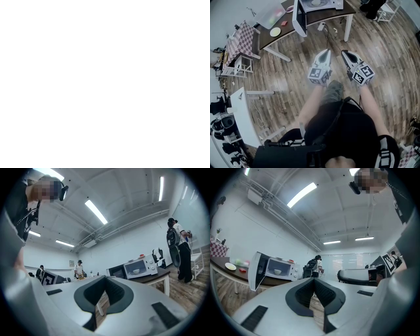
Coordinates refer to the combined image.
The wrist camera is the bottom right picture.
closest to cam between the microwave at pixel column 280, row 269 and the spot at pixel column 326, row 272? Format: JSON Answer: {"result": "microwave at pixel column 280, row 269"}
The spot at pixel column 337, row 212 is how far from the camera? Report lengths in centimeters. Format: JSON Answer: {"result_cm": 205.1}
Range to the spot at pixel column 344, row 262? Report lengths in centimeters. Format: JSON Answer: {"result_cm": 338.7}
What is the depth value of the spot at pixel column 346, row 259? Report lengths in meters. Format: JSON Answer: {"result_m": 3.370}
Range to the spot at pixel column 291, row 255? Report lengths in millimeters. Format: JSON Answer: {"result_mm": 2713}
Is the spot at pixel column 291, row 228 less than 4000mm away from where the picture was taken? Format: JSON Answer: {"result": true}
